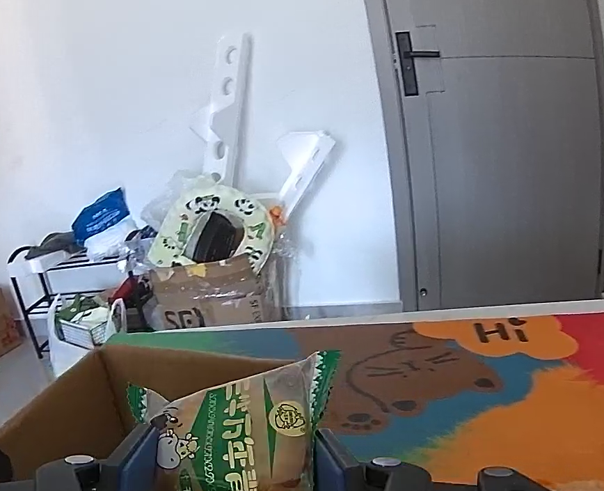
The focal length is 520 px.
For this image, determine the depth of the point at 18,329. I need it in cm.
232.6 centimeters
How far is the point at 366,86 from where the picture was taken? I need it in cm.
180.1 centimeters
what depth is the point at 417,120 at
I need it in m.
1.815 meters
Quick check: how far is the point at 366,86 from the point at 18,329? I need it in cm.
199.5 centimeters
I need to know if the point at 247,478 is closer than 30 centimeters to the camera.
yes
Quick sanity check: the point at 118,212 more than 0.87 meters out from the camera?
yes
